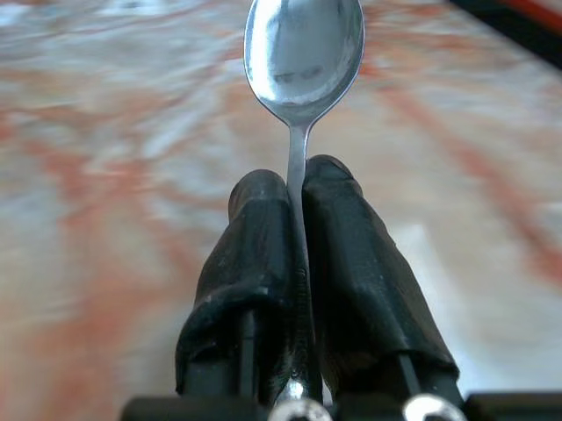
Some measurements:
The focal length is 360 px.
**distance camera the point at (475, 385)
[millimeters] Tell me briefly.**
About 151 mm from the camera.

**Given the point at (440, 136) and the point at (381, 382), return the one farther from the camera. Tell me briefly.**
The point at (440, 136), I'd say.

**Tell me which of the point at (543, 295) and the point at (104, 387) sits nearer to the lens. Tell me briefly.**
Looks like the point at (104, 387).

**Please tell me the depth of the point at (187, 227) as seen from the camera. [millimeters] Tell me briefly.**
225 mm, roughly.

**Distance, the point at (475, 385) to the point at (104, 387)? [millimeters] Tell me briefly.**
Roughly 162 mm.

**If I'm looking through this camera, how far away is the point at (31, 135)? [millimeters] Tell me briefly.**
Approximately 311 mm.

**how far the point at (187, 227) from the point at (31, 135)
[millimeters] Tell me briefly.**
Roughly 200 mm.

